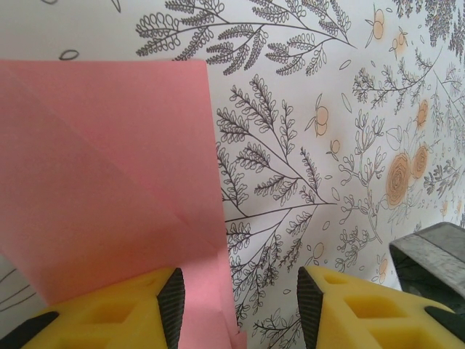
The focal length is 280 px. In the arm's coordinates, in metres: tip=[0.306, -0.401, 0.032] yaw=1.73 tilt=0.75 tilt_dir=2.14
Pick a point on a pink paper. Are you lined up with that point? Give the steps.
Pink paper: pixel (110, 181)
Going straight down, the gripper lands at: (217, 264)
Gap right in the image ≈ -0.035 m
Gap up in the image ≈ 0.037 m
Image right, in the arm's axes = (cos(yaw), sin(yaw)) = (cos(1.73), sin(1.73)) = (-0.159, 0.987)
Image up, in the arm's axes = (-sin(yaw), cos(yaw)) = (-0.987, -0.159)
Move = gap right × image right + gap up × image up = -0.035 × (-0.159, 0.987) + 0.037 × (-0.987, -0.159) = (-0.031, -0.040) m
Goal = tip + move = (0.306, -0.401) + (-0.031, -0.040) = (0.275, -0.441) m
Distance to move = √((-0.031)² + (-0.040)²) = 0.051 m
Lined up (within 0.02 m)? 0.051 ≥ 0.02, so no
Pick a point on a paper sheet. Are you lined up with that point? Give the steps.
Paper sheet: pixel (338, 101)
Going straight down, the gripper lands at: (217, 264)
Gap right in the image ≈ 0.076 m
Gap up in the image ≈ 0.062 m
Image right, in the arm's axes = (cos(yaw), sin(yaw)) = (cos(1.73), sin(1.73)) = (-0.159, 0.987)
Image up, in the arm's axes = (-sin(yaw), cos(yaw)) = (-0.987, -0.159)
Move = gap right × image right + gap up × image up = 0.076 × (-0.159, 0.987) + 0.062 × (-0.987, -0.159) = (-0.073, 0.065) m
Goal = tip + move = (0.306, -0.401) + (-0.073, 0.065) = (0.233, -0.336) m
Distance to move = √((-0.073)² + 0.065²) = 0.098 m
Lined up (within 0.02 m)? 0.098 ≥ 0.02, so no
